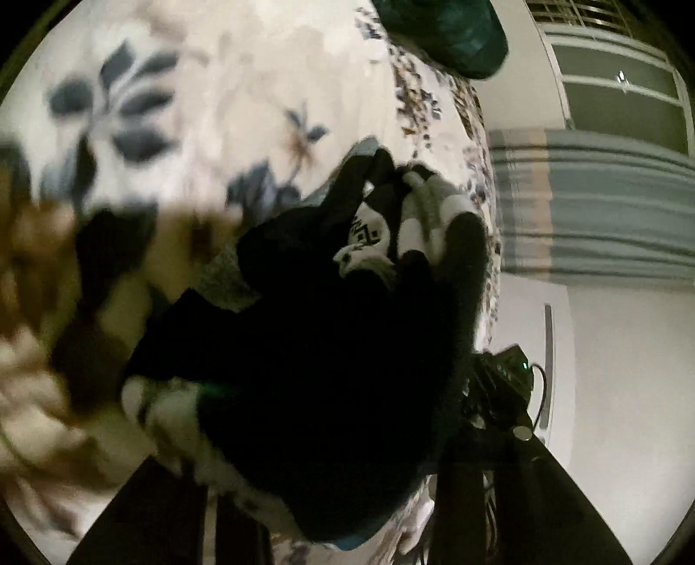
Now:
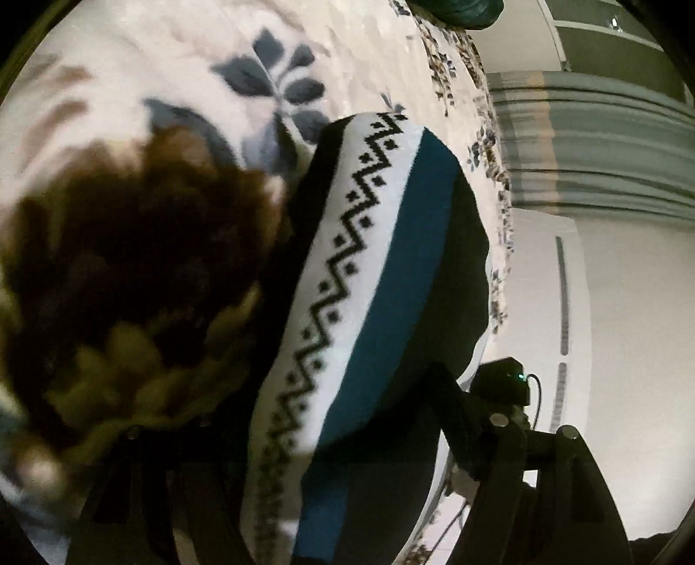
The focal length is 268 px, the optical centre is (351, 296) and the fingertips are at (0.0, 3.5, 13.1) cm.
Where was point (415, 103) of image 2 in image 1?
[353, 128]
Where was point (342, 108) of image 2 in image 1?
[195, 120]
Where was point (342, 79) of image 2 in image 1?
[213, 89]
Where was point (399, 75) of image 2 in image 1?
[337, 95]
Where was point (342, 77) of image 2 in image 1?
[215, 86]
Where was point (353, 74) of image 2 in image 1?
[238, 84]
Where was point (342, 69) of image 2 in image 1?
[219, 78]
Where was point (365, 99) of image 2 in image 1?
[246, 111]
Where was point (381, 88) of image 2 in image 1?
[290, 103]
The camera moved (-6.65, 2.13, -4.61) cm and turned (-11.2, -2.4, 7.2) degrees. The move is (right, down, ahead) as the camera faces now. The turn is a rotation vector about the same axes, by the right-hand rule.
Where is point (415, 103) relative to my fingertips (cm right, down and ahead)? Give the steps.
Match in image 1: (353, 128)
Lens distortion: too large to triangulate
Estimated depth ≈ 19.7 cm
Right of the camera ≈ 6.0 cm
Down from the camera ≈ -18.1 cm
Offset = (right, down, depth) − fingertips = (6.0, -18.1, 19.7) − (0.0, 3.5, 13.1) = (6.0, -21.6, 6.6) cm
Between the fingers? no
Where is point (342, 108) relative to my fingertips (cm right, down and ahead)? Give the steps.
Match in image 1: (195, 120)
Lens distortion: too large to triangulate
Estimated depth ≈ 12.0 cm
Right of the camera ≈ -0.5 cm
Down from the camera ≈ -10.3 cm
Offset = (right, down, depth) − fingertips = (-0.5, -10.3, 12.0) − (0.0, 3.5, 13.1) = (-0.5, -13.8, -1.1) cm
Between the fingers? no
